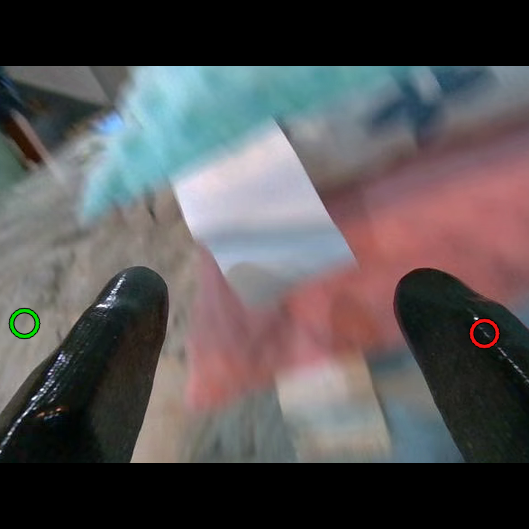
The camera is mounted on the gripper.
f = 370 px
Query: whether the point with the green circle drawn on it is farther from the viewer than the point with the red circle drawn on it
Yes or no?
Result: yes
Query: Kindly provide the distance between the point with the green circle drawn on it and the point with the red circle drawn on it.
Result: 97.2 centimeters
